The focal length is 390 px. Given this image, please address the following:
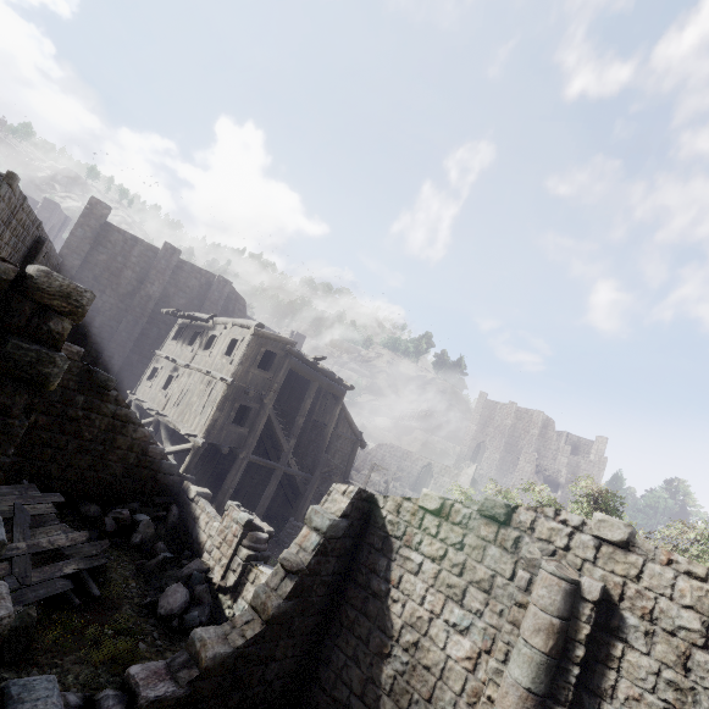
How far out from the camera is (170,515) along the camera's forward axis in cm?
1445

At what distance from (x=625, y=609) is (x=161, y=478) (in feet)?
50.2

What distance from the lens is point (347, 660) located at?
8.85 meters

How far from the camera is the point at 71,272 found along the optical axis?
26.7 m

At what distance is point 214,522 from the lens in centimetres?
1372

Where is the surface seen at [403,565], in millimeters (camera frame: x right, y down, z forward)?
(1165, 5020, 9004)

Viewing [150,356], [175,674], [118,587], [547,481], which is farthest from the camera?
[547,481]

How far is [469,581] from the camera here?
8.01 metres

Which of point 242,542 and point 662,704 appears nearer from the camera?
point 662,704

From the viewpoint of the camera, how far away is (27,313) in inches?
195

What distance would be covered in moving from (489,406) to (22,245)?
63.0 m

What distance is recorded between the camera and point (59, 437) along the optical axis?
1298 centimetres

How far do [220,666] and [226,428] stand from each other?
434 inches

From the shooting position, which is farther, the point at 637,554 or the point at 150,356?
the point at 150,356

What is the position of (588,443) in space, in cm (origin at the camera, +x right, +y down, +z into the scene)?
(4089, 1575, 6630)

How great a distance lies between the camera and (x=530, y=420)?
6248 cm

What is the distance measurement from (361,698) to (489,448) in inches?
2354

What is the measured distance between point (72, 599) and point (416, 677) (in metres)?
8.24

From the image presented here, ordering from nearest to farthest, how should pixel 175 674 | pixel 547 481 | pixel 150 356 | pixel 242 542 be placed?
pixel 175 674, pixel 242 542, pixel 150 356, pixel 547 481

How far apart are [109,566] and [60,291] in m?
9.91

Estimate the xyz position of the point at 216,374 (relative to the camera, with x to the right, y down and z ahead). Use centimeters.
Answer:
(-642, 99, 1844)

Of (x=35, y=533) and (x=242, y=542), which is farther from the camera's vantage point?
(x=242, y=542)

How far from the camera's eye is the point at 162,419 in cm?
1963
